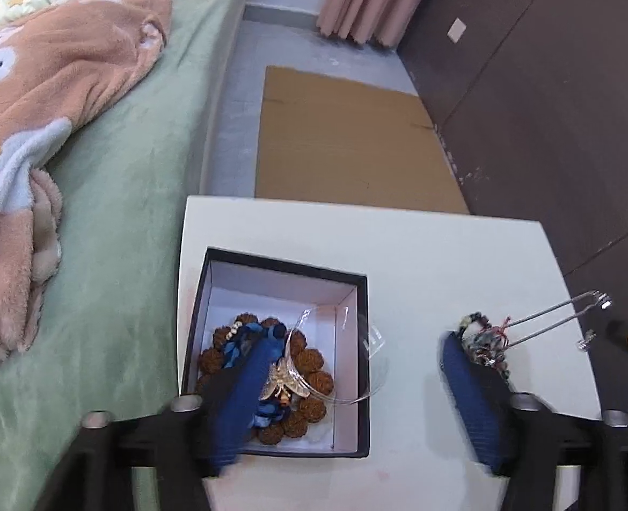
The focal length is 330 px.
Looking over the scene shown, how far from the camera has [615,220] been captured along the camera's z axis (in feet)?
1.650

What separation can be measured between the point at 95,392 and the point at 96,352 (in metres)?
0.030

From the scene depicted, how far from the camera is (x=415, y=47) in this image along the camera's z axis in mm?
1323

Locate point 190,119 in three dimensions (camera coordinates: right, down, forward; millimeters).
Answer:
(-150, -159, 348)

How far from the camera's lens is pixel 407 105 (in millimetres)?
1255

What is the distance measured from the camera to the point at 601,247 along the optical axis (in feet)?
1.788

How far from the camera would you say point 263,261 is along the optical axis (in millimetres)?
209

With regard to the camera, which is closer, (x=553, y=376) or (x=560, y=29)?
(x=553, y=376)

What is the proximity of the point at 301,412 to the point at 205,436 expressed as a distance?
147 millimetres

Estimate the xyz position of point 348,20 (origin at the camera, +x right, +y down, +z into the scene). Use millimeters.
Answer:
(123, -1091, 1245)

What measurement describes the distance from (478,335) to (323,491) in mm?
197

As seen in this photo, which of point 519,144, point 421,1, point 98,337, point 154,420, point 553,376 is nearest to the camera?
point 154,420

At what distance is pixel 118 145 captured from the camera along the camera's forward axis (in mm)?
289

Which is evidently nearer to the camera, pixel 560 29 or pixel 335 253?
pixel 335 253

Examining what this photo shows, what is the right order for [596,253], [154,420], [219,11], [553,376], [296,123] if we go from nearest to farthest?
[154,420]
[553,376]
[219,11]
[596,253]
[296,123]

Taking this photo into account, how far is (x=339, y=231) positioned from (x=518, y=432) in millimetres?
250

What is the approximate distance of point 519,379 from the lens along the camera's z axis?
10.53 inches

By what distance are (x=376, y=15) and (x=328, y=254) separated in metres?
1.479

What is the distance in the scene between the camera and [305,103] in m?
1.091

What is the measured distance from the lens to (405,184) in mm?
1010

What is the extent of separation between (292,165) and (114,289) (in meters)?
0.774

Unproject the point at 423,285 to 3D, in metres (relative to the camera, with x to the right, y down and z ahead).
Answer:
(0.101, 0.028, 0.295)

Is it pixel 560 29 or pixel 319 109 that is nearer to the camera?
pixel 560 29
